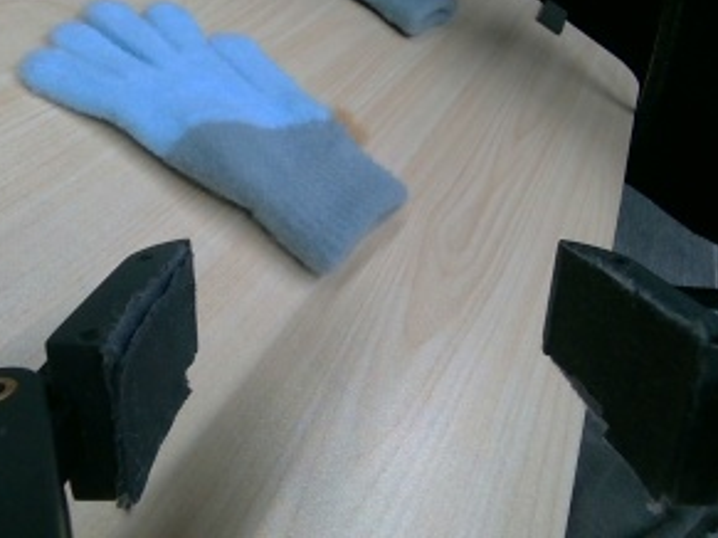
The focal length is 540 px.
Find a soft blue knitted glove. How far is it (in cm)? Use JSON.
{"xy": [193, 90], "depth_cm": 19.1}
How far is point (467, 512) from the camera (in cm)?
15.1
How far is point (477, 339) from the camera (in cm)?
19.1
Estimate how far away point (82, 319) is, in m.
0.070
